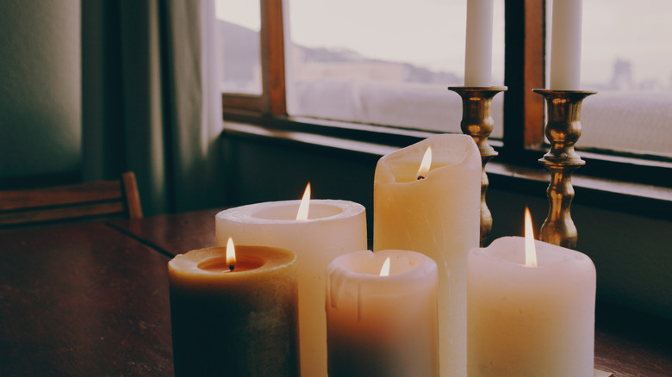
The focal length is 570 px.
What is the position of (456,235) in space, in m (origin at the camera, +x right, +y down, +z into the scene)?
(0.08, 0.03, 0.37)

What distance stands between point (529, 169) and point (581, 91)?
66 cm

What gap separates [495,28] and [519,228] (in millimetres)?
561

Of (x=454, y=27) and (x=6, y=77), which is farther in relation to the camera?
(x=6, y=77)

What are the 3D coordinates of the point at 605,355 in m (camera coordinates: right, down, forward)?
(0.28, 0.17, 0.59)

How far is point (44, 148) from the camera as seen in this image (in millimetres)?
2090

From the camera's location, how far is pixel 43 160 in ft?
6.88

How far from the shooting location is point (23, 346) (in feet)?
2.11

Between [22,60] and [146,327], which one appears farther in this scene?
[22,60]

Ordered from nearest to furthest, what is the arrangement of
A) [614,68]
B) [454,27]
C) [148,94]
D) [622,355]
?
[622,355]
[614,68]
[454,27]
[148,94]

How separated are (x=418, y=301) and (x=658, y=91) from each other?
3.27ft

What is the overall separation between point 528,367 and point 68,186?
1.35m

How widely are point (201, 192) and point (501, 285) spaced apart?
1.86 m

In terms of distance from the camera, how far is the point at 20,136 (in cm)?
204

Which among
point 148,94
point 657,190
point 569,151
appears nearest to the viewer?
point 569,151

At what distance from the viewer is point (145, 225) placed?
1210mm

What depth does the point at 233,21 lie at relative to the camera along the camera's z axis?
2.56 m

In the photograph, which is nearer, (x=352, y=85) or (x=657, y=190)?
(x=657, y=190)

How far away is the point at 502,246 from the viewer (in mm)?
334

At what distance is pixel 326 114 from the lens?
2057mm

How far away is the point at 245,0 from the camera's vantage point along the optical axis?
240 centimetres

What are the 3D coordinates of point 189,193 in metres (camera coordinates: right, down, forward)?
(-0.53, 0.02, 2.05)

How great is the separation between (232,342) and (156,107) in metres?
1.78
